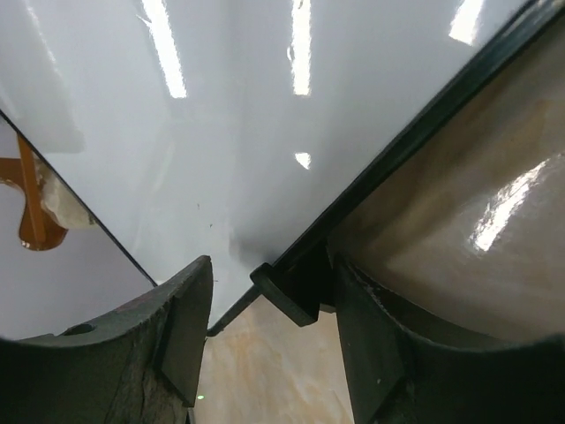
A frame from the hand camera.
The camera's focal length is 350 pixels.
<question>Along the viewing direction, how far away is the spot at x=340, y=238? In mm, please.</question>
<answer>~151 millimetres</answer>
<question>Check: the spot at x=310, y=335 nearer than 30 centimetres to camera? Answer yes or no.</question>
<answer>yes</answer>
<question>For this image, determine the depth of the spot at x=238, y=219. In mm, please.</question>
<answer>~141 millimetres</answer>
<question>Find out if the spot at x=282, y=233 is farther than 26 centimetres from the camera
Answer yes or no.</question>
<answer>no</answer>
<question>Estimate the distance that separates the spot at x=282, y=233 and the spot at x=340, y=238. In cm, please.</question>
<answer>~3.4 centimetres</answer>
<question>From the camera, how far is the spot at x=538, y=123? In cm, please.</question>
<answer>~8.1 centimetres</answer>
